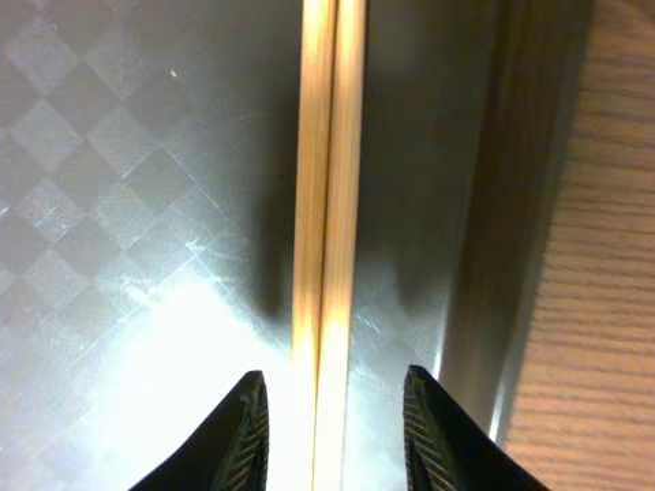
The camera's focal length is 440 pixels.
(1) From where this photo was taken, how far away is the spot at pixel <375, 105>?
Solution: around 4.1 in
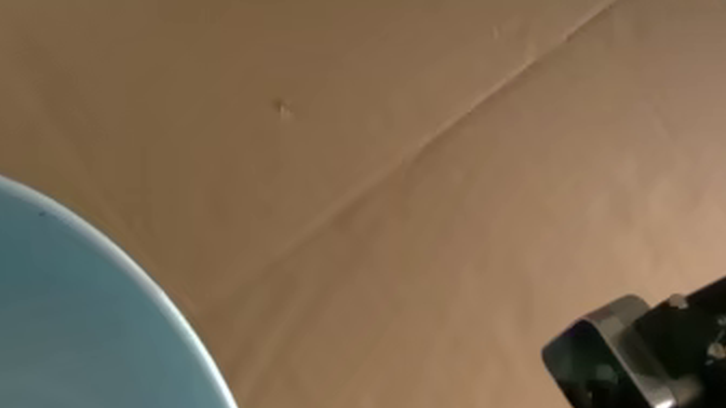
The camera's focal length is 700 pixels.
(2) From where this photo was taken, how far away is the spot at pixel <640, 270>?
Solution: around 29.5 in
